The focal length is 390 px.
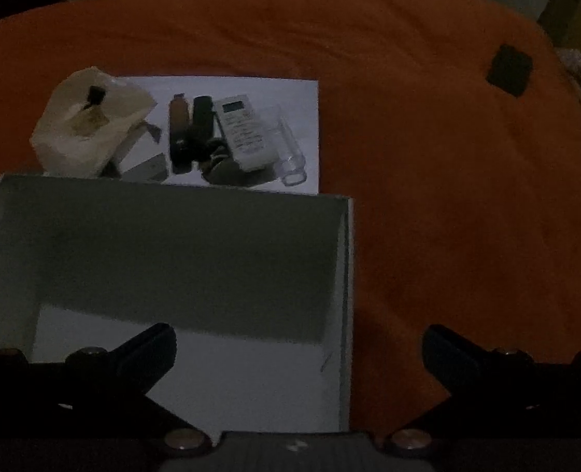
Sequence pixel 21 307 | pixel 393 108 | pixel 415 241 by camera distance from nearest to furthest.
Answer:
1. pixel 21 307
2. pixel 415 241
3. pixel 393 108

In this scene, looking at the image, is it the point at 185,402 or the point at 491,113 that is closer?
the point at 185,402

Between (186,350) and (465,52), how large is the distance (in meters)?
0.701

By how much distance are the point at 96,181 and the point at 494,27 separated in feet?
2.754

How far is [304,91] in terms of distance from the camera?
0.511 m

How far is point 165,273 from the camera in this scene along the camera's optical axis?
417 mm

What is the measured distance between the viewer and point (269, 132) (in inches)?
18.64

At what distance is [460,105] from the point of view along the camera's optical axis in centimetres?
57.3

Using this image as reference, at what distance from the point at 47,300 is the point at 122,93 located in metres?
0.268

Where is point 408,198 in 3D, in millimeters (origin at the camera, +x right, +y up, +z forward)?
(151, 48, 483)

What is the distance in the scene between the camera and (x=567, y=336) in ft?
1.317

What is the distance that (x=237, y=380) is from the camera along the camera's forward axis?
1.208 feet

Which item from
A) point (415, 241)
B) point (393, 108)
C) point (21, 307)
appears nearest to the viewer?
point (21, 307)

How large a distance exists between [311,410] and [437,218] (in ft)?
0.917

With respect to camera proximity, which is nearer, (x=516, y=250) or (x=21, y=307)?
(x=21, y=307)

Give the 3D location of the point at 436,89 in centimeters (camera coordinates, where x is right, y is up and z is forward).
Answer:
(24.1, 24.3, 58.5)

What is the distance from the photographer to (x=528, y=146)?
545 mm

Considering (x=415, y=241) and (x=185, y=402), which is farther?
(x=415, y=241)

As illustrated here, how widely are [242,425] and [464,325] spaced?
0.879 ft

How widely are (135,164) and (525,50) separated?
0.806 metres

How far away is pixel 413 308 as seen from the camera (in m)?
0.417

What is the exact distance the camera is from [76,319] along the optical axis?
0.387 metres

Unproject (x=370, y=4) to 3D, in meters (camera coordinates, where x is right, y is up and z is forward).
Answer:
(0.162, 0.479, 0.697)
